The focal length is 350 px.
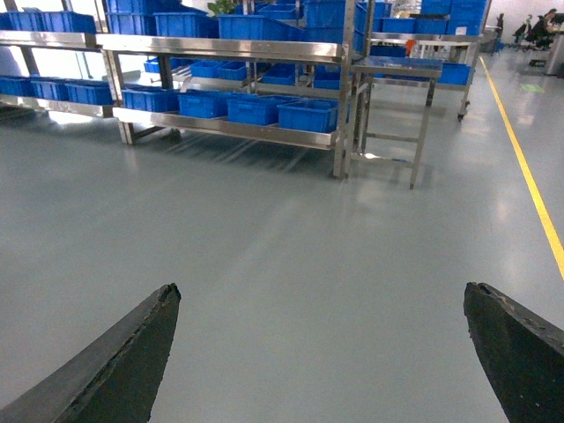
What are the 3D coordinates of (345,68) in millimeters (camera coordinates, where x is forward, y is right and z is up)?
(2176, 358, 930)

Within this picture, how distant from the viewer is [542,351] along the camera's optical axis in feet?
0.241

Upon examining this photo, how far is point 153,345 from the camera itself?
8.4 cm

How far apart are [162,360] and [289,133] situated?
93.91 inches

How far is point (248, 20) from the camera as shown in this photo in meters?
2.235

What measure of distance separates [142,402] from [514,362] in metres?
0.086

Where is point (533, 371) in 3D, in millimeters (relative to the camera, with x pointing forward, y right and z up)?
(76, 53, -33)

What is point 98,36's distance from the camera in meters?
2.640

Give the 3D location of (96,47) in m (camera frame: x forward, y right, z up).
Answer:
(2.679, -1.449, 1.308)

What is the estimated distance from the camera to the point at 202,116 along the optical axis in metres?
2.655

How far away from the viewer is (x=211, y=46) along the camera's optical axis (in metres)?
2.335

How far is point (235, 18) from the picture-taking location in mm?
2227

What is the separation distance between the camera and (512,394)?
0.082m

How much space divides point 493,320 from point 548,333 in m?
0.011

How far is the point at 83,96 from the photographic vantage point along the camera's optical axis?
115.22 inches

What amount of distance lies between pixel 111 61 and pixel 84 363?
322.5 centimetres
